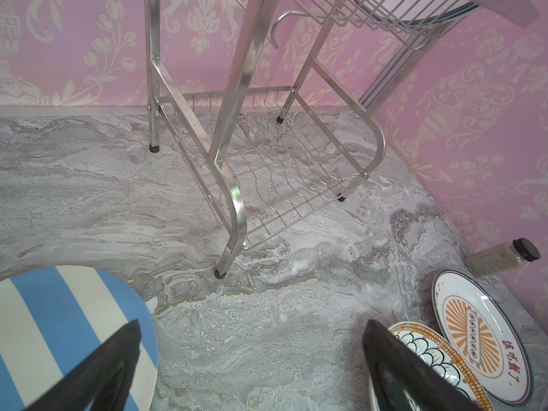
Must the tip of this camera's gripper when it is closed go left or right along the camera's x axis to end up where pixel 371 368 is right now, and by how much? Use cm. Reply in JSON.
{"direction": "right", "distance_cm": 4.8}

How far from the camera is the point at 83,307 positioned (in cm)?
23.4

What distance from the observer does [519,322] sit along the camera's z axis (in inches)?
21.77

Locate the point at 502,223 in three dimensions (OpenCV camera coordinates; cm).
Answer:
(56.3, 4.0, 63.5)

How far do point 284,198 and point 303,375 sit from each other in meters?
0.258

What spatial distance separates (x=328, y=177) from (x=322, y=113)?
240mm

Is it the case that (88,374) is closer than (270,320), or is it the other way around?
(88,374)

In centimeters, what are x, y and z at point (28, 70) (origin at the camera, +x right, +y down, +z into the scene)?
(-36.2, -18.6, 30.2)

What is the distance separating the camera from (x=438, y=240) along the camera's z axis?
0.587 metres

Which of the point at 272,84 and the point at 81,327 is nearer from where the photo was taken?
the point at 81,327

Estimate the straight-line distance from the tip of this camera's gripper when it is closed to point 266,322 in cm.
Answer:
24.1

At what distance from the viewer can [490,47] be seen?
1.921ft

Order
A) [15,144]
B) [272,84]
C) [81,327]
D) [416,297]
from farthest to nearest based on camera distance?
1. [272,84]
2. [416,297]
3. [15,144]
4. [81,327]

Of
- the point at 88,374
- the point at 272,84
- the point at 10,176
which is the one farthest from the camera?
the point at 272,84

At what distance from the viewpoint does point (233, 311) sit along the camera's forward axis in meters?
0.303

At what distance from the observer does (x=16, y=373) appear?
7.53 inches

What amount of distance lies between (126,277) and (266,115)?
1.462 feet

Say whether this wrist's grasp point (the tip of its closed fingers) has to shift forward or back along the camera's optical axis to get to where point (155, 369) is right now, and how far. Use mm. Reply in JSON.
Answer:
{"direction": "forward", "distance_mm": 137}

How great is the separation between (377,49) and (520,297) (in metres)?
0.683

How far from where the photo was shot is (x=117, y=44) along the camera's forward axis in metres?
0.335

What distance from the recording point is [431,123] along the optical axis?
0.704 metres

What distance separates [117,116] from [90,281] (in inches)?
10.71

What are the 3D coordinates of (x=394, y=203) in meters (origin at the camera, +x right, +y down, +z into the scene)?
(0.287, -0.004, 0.590)

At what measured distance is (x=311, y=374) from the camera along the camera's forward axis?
0.307 m

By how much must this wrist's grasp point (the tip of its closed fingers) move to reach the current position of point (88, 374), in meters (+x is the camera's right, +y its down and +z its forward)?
(-0.043, -0.004, -0.033)

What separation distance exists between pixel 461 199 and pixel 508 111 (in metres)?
0.214
